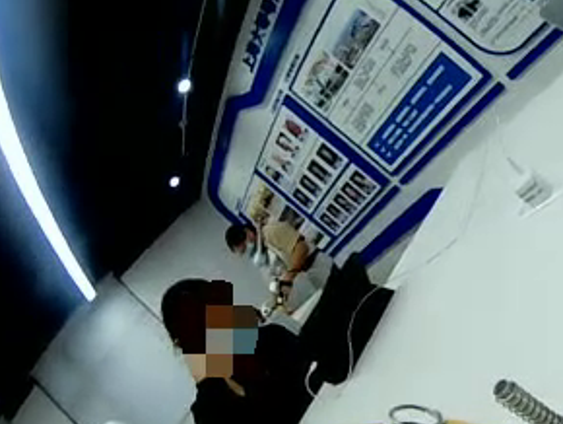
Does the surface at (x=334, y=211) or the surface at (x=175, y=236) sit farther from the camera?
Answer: the surface at (x=175, y=236)
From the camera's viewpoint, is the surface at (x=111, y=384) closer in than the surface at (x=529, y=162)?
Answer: no
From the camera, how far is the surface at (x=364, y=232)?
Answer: roughly 3.76 m
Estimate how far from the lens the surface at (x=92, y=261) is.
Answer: roughly 4.48 m
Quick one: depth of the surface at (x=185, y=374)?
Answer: roughly 4.23 m
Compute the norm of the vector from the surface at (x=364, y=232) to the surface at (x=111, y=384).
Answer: roughly 3.21 m
